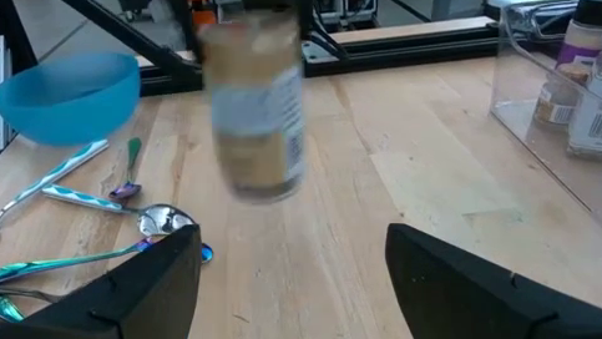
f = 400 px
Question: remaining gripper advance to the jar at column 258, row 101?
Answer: roughly 13.4 centimetres

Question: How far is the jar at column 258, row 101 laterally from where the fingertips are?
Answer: left by 0.8 centimetres

